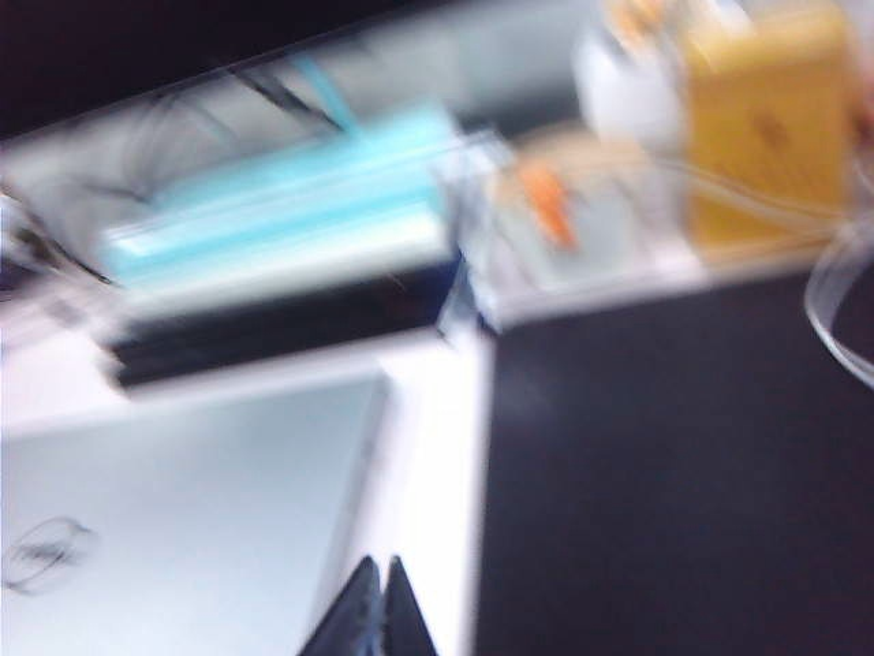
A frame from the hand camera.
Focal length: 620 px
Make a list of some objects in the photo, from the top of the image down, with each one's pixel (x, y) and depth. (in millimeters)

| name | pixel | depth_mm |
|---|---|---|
| white container | [620, 94] | 423 |
| yellow box | [769, 101] | 343 |
| orange plastic object | [540, 183] | 356 |
| white cable | [850, 253] | 368 |
| black mat | [694, 474] | 268 |
| silver laptop | [213, 529] | 303 |

